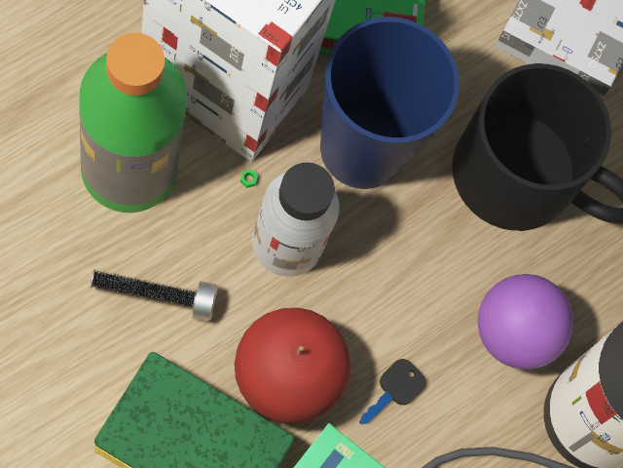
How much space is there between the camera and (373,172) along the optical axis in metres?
0.994

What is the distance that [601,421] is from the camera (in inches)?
36.03

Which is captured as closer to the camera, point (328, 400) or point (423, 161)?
point (328, 400)

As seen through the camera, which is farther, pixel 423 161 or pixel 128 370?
pixel 423 161

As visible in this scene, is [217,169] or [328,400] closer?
[328,400]

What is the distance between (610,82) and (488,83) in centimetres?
7.8

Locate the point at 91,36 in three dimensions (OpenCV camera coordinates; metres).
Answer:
(-0.138, -0.124, 1.045)

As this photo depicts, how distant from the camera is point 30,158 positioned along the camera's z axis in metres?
1.015

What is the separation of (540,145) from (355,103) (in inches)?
4.80

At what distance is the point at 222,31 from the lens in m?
0.898

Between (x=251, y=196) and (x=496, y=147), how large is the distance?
0.523ft

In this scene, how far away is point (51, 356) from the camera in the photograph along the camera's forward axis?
979mm

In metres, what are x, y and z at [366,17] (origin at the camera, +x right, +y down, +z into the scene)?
(0.034, -0.136, 1.043)

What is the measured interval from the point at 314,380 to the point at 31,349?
0.567 ft

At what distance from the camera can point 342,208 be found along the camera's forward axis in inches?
40.57

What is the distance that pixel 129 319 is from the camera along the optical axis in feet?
3.255

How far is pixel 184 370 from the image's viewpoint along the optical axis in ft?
3.146

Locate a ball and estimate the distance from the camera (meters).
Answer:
(525,321), 0.965 meters
